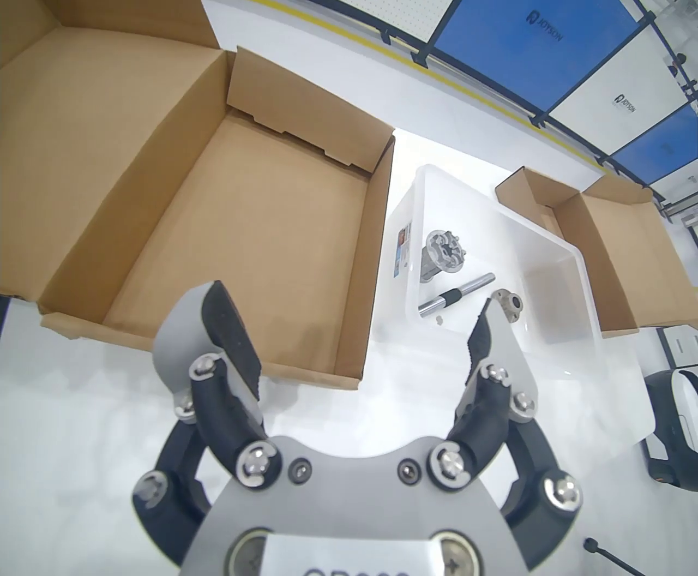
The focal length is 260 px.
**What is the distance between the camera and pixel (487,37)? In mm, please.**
1658 mm

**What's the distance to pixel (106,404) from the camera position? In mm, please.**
209 mm

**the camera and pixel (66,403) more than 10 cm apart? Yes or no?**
Yes

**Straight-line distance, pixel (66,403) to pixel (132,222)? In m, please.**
0.164 m

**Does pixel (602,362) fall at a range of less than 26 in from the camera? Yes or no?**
Yes

